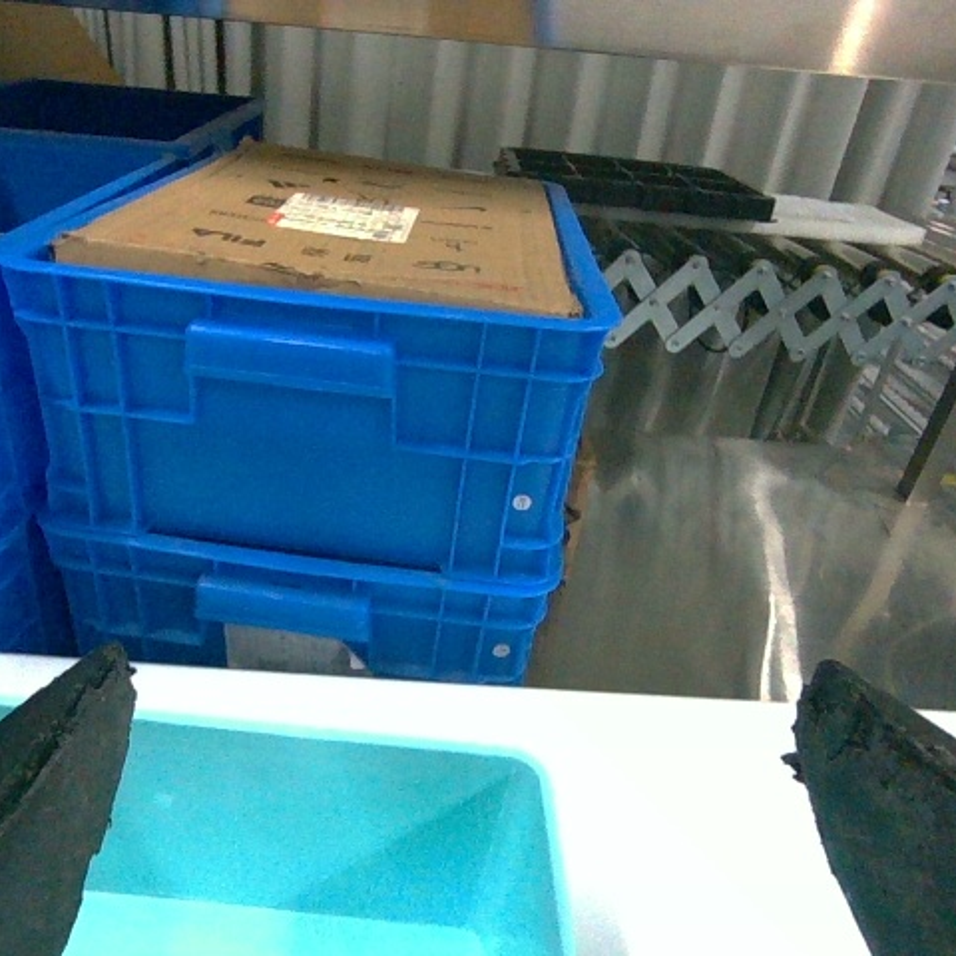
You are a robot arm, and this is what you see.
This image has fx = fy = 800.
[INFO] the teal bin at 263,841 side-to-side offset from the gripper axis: Left: 6 centimeters
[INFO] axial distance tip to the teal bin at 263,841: 12 centimeters
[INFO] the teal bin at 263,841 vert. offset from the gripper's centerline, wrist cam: Down: 20 centimeters
